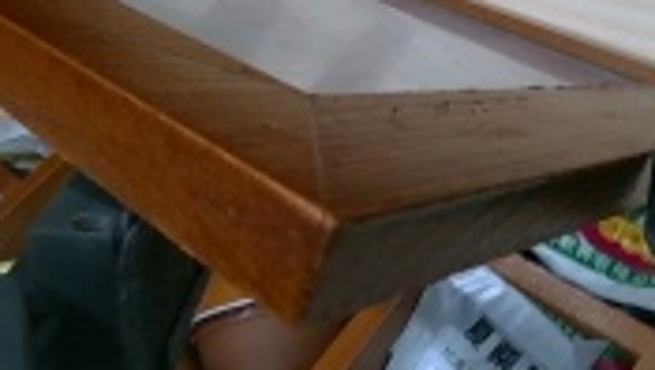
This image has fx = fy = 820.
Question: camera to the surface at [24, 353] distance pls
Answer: 0.062 m

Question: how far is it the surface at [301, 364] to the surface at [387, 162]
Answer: 0.161 m

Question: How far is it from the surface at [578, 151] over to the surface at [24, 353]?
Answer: 0.056 m

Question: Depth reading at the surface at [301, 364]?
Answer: 0.220 m

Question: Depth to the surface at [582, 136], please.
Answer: 0.091 m

